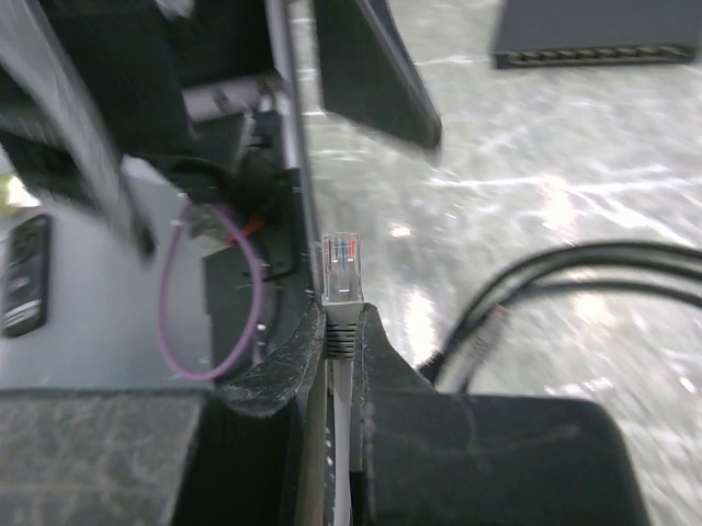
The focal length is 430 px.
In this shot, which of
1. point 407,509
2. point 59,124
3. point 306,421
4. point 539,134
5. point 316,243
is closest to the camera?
point 407,509

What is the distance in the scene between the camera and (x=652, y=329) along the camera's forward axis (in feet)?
0.984

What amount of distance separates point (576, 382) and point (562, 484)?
323 millimetres

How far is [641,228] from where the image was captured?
0.320 metres

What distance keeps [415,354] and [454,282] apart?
0.069 m

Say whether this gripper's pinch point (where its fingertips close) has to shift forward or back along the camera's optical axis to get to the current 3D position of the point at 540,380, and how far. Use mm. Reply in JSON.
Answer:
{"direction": "forward", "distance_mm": 169}

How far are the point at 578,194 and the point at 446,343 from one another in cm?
16.0

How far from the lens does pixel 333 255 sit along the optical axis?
13.6 centimetres

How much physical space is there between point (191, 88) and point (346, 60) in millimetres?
66

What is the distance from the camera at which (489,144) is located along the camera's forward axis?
15.21 inches

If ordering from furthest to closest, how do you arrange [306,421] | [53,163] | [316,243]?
1. [316,243]
2. [53,163]
3. [306,421]

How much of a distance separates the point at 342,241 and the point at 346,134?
34.1cm

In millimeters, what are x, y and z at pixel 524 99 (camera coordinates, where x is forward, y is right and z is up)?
(385, 149, 145)

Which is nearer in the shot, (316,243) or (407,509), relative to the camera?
(407,509)

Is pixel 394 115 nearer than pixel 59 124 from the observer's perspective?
No

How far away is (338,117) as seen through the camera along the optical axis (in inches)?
7.02

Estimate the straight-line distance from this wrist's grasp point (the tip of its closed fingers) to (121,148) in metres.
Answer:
0.103

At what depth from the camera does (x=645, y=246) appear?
313 millimetres

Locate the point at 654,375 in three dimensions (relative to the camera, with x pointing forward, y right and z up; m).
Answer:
(0.292, 0.202, -0.079)

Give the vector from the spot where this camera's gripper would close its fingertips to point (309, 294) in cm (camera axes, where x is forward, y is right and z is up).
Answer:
(26.6, -4.2, -1.4)

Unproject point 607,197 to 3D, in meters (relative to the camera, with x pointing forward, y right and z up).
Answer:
(0.335, 0.194, 0.049)

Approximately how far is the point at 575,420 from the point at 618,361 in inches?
12.72

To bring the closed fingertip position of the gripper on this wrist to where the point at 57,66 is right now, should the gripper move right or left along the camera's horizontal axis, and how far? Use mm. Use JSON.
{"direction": "left", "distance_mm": 67}

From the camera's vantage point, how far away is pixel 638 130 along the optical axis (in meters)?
0.339

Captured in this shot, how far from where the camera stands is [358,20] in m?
0.143

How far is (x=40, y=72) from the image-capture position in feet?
0.330

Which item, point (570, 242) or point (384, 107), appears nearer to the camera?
point (384, 107)
